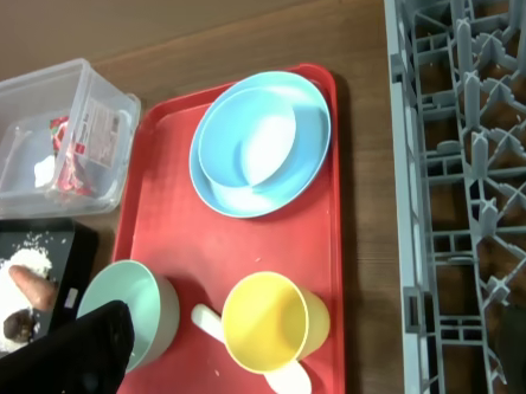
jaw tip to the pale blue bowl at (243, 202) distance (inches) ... 14.0
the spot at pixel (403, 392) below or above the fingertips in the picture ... below
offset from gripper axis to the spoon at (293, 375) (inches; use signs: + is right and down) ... [-0.8, 9.4]
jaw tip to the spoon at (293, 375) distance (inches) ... 11.6
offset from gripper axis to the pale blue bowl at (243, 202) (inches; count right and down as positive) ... [-3.3, 5.3]
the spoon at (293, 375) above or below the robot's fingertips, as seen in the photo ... below
